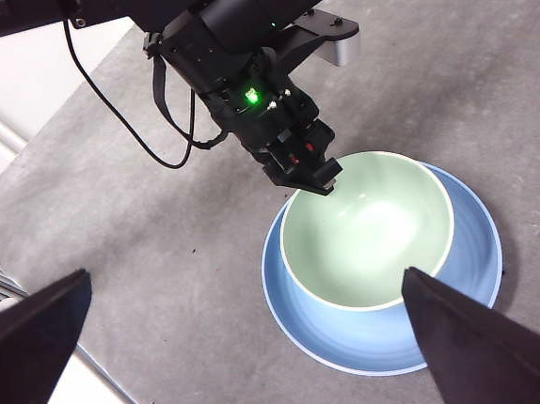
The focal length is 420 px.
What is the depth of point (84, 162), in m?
0.67
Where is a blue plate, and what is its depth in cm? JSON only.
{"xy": [365, 343], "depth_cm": 34.5}
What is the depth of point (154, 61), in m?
0.29
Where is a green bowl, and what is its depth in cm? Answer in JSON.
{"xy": [350, 241], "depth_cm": 39.4}
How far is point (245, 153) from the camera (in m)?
0.53
